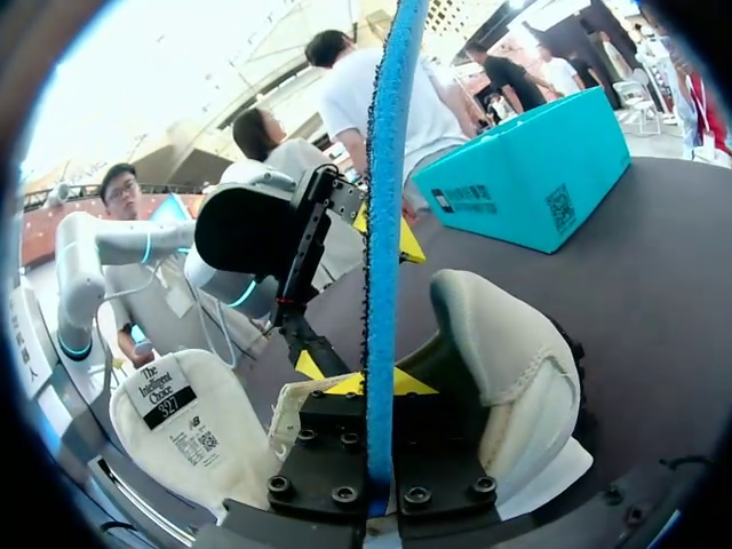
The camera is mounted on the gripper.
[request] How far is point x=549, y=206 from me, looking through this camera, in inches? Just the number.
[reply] 7.9
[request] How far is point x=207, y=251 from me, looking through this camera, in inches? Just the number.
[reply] 5.7
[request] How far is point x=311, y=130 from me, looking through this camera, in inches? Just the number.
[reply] 225.4
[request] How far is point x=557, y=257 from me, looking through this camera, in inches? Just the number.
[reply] 8.3
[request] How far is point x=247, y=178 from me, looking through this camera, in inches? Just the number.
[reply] 8.6
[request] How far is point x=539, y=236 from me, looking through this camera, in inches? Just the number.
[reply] 8.9
